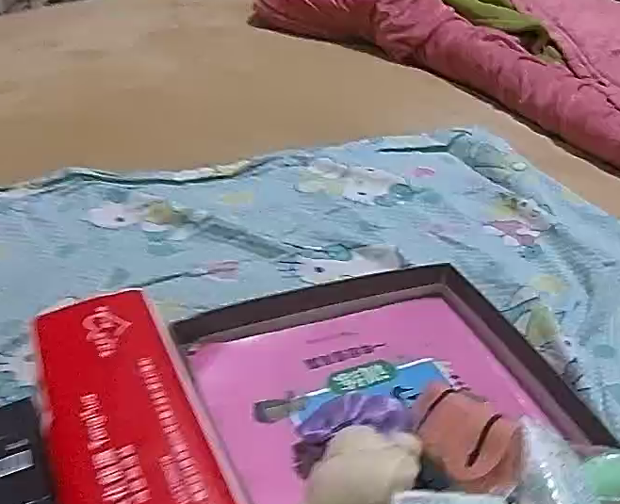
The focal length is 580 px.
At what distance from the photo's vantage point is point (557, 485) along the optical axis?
23.9 cm

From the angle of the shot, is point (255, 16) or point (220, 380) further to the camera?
point (255, 16)

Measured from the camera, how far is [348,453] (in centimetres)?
26.7

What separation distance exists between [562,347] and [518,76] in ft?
1.969

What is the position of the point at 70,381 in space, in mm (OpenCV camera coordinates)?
(-115, 57, 255)

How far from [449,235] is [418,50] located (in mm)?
586

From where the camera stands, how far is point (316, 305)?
1.341ft

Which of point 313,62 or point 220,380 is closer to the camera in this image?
point 220,380

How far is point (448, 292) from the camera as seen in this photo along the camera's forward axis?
450 mm

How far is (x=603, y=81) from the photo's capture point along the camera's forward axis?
34.42 inches

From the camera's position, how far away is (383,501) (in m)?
0.243

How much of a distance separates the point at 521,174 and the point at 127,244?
436 millimetres

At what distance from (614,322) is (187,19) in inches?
45.11

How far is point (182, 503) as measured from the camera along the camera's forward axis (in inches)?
7.95

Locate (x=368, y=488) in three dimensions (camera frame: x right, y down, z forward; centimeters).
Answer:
(2.7, 10.7, 24.7)

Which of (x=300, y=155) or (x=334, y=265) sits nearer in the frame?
(x=334, y=265)

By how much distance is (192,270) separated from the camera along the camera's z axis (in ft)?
1.552
